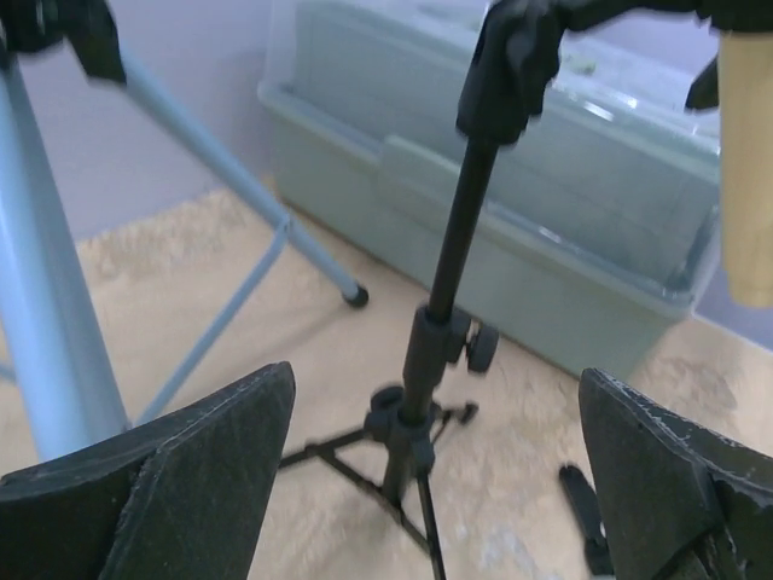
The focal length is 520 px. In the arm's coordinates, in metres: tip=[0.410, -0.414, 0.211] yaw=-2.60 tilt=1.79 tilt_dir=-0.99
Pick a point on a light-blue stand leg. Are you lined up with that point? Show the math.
Light-blue stand leg: pixel (39, 289)
Going straight down, the gripper lands: below the image
Gap right in the image ~ -0.108 m
Gap up in the image ~ 0.005 m
Image right, in the arm's axes = (cos(yaw), sin(yaw)) = (cos(-2.60), sin(-2.60)) = (-0.857, -0.516)
Image up, in the arm's axes = (-sin(yaw), cos(yaw)) = (0.516, -0.857)
Move = gap right * image right + gap up * image up = -0.108 * (-0.857, -0.516) + 0.005 * (0.516, -0.857) = (0.095, 0.051) m
Goal = tip + move = (0.410, -0.414) + (0.095, 0.051) = (0.505, -0.363) m
Distance to move = sqrt(0.095**2 + 0.051**2) = 0.108 m
Lined up (within 0.02 m)? 0.108 >= 0.02, so no
